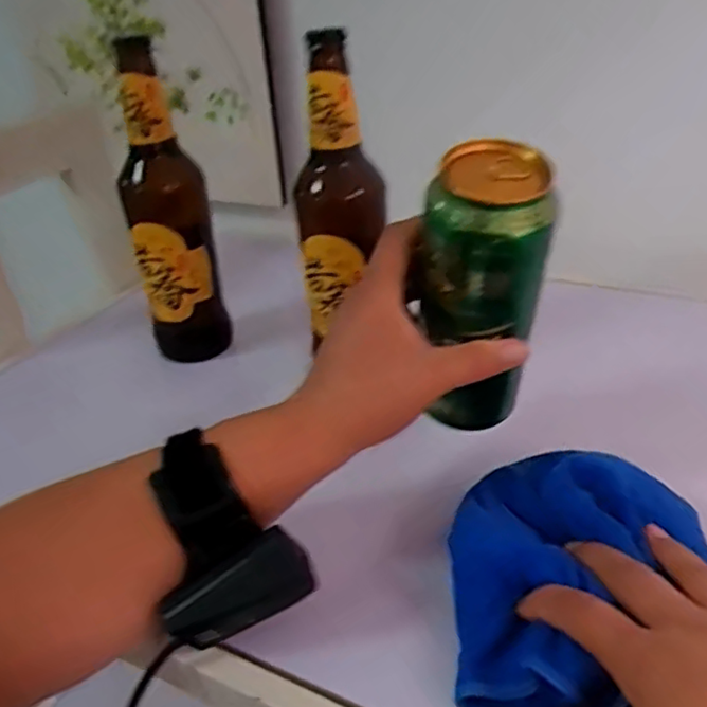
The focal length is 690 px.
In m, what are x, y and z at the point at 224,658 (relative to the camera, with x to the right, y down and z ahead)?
(-0.064, 0.152, 0.346)

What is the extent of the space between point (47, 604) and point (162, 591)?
5.1 centimetres

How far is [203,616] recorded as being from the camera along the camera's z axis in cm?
32.5

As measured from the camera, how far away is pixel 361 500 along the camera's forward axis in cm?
43.9

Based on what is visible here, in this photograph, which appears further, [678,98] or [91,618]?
[678,98]

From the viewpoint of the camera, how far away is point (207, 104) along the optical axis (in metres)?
0.809

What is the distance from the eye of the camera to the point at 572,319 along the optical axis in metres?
0.569

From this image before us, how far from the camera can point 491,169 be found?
1.061 ft

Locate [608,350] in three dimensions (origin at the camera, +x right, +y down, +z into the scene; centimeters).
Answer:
(20.1, -0.2, 54.8)

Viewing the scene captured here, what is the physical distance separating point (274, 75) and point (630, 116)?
33.8cm

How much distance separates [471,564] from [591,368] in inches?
9.40

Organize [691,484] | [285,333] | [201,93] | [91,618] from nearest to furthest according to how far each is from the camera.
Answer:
[91,618], [691,484], [285,333], [201,93]

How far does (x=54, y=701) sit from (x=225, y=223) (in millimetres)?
564

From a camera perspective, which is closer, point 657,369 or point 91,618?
point 91,618

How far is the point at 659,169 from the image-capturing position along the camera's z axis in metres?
0.548

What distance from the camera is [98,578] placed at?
32.7 cm

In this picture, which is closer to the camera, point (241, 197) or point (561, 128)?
point (561, 128)

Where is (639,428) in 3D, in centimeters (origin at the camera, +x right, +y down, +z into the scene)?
(20.9, 5.4, 50.6)

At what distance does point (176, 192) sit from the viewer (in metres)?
0.542

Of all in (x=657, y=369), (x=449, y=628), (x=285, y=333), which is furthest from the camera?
(x=285, y=333)

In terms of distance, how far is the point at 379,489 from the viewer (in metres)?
0.442

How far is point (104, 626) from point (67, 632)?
1.6 centimetres

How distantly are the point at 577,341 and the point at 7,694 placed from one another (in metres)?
0.439
